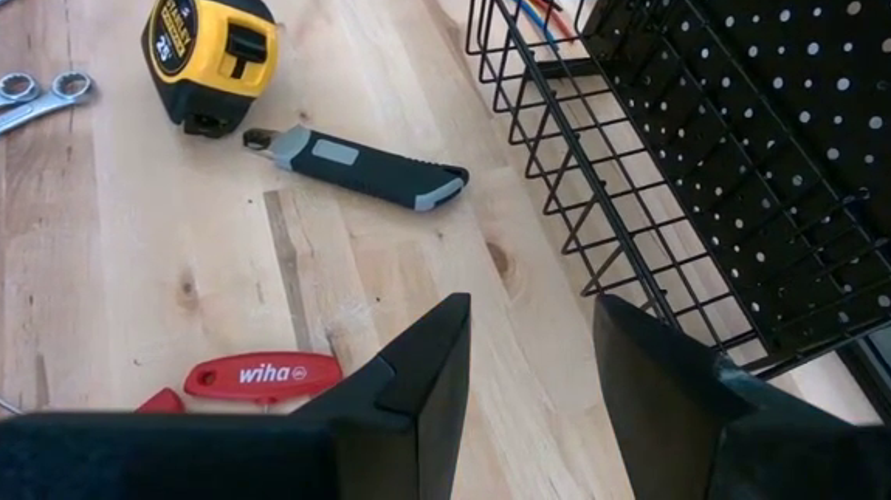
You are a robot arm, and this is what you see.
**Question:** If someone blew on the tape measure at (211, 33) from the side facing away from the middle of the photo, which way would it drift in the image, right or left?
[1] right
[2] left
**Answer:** [1]

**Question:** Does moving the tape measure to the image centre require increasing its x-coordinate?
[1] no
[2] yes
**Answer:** [2]

